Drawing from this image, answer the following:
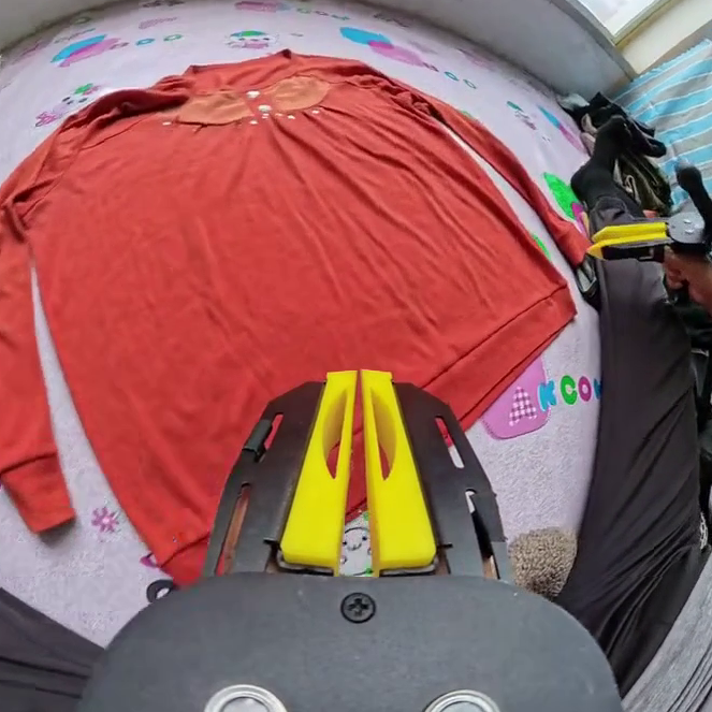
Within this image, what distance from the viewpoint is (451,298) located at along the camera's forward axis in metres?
0.282

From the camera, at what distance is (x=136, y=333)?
186mm

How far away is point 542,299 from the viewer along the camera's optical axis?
32.8 cm

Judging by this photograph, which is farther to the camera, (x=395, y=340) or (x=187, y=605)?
(x=395, y=340)

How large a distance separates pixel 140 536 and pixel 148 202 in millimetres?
269

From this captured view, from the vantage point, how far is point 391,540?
0.201 ft

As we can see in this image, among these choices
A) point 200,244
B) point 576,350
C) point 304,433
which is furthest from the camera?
point 576,350

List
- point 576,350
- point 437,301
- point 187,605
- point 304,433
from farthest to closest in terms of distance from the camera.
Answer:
point 576,350 → point 437,301 → point 304,433 → point 187,605

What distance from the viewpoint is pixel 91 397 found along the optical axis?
6.43 inches

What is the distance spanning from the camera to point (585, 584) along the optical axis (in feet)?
0.638

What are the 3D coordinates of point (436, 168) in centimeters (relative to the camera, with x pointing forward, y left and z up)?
(33.1, -10.0, 23.4)

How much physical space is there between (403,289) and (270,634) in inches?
10.19

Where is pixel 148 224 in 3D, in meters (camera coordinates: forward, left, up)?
(0.209, 0.174, 0.114)

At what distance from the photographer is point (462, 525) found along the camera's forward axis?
6.3 centimetres

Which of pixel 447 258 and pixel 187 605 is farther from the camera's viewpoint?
pixel 447 258

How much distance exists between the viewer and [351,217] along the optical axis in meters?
0.270

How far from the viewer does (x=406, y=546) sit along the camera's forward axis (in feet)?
0.197

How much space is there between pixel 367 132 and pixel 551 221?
0.292 metres

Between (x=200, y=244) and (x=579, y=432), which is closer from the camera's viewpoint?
(x=200, y=244)

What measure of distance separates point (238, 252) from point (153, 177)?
0.420 feet

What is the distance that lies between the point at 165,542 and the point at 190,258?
0.211m

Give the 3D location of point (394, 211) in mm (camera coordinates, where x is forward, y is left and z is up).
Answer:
(288, -39, 147)

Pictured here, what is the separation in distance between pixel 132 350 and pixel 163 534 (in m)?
0.130
